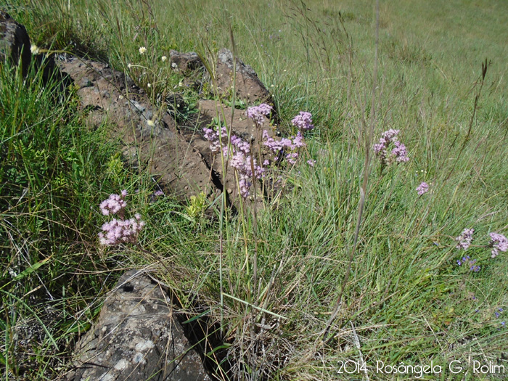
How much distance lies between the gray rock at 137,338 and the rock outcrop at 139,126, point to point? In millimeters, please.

647 millimeters

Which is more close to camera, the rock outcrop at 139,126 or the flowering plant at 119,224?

the flowering plant

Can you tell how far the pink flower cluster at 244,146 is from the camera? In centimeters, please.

93.9 centimeters

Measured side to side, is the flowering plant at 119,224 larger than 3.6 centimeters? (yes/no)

yes

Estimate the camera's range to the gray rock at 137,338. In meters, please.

0.677 meters

